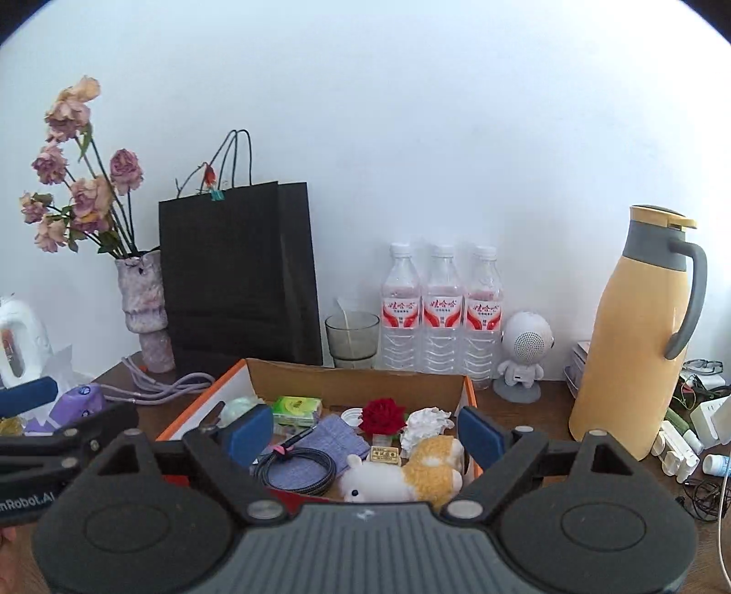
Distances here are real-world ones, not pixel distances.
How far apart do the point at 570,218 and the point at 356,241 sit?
0.35 meters

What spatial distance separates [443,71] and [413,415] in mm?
509

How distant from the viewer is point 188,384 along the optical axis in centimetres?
51.5

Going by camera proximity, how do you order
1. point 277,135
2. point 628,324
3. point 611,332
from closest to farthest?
point 628,324 < point 611,332 < point 277,135

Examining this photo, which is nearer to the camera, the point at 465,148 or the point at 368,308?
the point at 465,148

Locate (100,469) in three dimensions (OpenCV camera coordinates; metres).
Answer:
(-0.066, 0.035, 0.059)

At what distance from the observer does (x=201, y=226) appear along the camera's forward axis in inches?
18.19

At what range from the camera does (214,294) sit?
1.613 ft

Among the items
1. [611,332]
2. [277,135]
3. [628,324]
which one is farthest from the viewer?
[277,135]

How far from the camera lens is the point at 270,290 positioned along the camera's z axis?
462 mm

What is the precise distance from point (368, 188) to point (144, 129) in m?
0.52

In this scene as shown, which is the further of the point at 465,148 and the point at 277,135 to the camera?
the point at 277,135

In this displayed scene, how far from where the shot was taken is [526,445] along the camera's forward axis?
7.9 cm

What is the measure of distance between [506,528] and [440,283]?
45.3 centimetres

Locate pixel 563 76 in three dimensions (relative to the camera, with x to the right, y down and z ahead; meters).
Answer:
(0.311, -0.401, 0.356)

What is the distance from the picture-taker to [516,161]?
0.43 metres

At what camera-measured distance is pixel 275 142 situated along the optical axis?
49.2cm

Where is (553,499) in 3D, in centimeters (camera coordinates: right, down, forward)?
(3.7, 3.4, 5.4)

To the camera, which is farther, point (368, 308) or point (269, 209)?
point (368, 308)

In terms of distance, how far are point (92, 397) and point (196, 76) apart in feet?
1.99

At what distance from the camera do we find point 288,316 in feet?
1.55

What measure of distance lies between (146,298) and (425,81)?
59.8cm

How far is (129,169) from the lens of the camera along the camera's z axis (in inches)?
14.97
